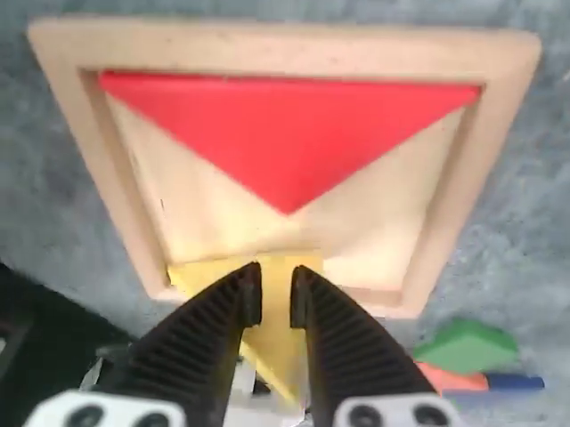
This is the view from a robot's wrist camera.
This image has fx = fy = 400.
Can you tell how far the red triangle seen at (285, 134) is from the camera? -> 12.3 centimeters.
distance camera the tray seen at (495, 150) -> 12.4 centimeters.
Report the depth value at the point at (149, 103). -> 11.8 centimeters.
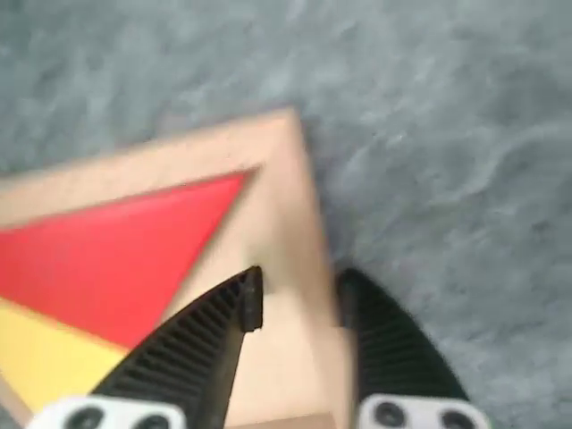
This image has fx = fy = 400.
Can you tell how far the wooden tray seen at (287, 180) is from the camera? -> 10.8 centimeters.
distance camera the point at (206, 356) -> 9.0 centimeters.
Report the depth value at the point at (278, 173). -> 10.7 centimeters.
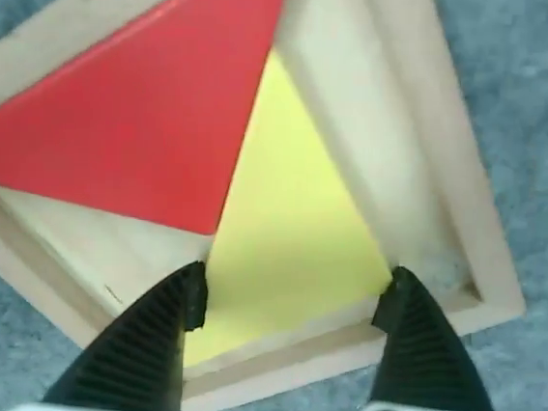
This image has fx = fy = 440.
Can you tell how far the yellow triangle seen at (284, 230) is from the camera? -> 12.8 centimeters.
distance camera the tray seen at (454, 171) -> 11.7 centimeters.
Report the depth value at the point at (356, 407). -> 16.9 centimeters.
